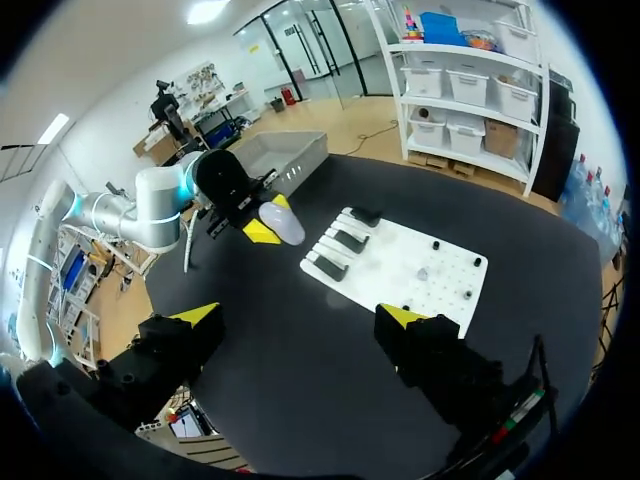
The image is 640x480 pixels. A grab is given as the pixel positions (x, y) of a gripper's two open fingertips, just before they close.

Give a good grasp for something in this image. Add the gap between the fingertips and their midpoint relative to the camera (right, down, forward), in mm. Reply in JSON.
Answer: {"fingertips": [[420, 291], [422, 265]], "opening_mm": 43, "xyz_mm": [170, 67, 277]}

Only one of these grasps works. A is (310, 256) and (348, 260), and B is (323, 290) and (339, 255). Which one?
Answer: B

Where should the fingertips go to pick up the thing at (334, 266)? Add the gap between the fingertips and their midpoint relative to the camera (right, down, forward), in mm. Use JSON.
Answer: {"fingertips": [[326, 284], [339, 262]], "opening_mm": 44, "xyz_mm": [42, 66, 345]}

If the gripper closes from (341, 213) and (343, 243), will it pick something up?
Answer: No

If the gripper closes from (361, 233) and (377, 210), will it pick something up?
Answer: Yes

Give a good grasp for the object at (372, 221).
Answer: [[364, 206], [367, 236]]

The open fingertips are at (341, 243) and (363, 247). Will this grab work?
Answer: No

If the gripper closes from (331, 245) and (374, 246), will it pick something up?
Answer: Yes

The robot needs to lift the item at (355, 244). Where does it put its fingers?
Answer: [[346, 254], [358, 236]]

